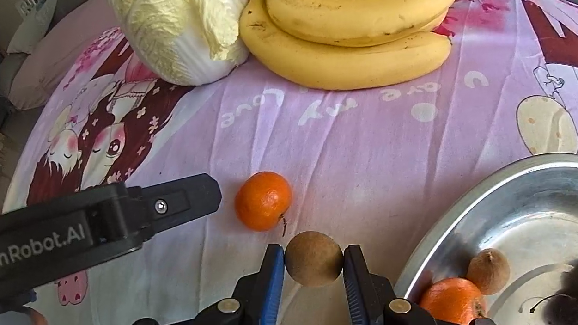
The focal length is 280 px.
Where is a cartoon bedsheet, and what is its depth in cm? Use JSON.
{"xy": [539, 73], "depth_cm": 17.0}
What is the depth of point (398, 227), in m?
0.155
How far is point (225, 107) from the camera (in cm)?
22.3
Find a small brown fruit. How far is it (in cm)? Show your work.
Location: (313, 257)
Opposite edges: (313, 231), (313, 286)
Apparent size = 286 - 231 = 55 px
Real size ~ 2.4 cm
Distance from the camera = focal length * real size / apparent size = 280 * 2.4 / 55 = 12.2 cm
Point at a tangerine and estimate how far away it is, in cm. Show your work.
Location: (262, 203)
Opposite edges: (257, 230), (268, 171)
Apparent size = sqrt((268 - 257)**2 + (230 - 171)**2) = 60 px
Real size ~ 3.5 cm
Distance from the camera = focal length * real size / apparent size = 280 * 3.5 / 60 = 16.3 cm
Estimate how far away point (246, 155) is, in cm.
20.0
